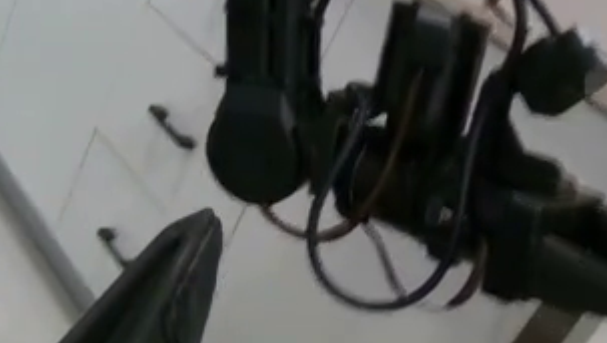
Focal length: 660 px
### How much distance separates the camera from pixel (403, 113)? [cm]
35.2

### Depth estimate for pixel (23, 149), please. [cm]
142.9

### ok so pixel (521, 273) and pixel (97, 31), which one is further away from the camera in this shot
pixel (97, 31)

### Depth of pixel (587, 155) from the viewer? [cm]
57.1

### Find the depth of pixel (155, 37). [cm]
112.5

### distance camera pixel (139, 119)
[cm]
114.3

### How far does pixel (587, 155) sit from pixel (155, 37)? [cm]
76.2

